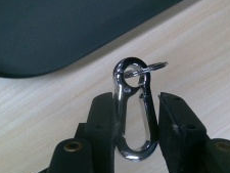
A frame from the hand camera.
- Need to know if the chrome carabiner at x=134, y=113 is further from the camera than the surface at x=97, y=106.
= Yep
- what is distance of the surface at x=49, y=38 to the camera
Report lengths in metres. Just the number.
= 0.198
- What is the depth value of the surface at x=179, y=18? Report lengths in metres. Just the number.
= 0.210
